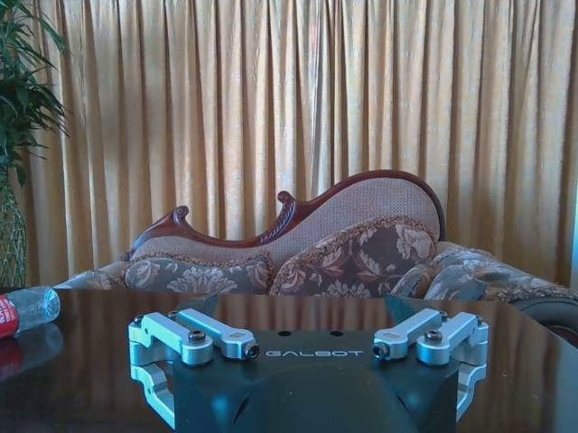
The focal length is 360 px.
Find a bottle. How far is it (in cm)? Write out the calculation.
Pixel: (27, 308)
Opposite edges: (21, 290), (32, 326)
Apparent size = sqrt((32 - 21)^2 + (326 - 290)^2) = 38 px
True size: about 5.6 cm
Distance = focal length * true size / apparent size = 360 * 5.6 / 38 = 53.1 cm
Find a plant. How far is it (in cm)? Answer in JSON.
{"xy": [31, 107], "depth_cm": 193.5}
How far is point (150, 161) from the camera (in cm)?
246.9
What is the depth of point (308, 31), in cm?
226.5
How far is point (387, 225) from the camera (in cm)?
155.4
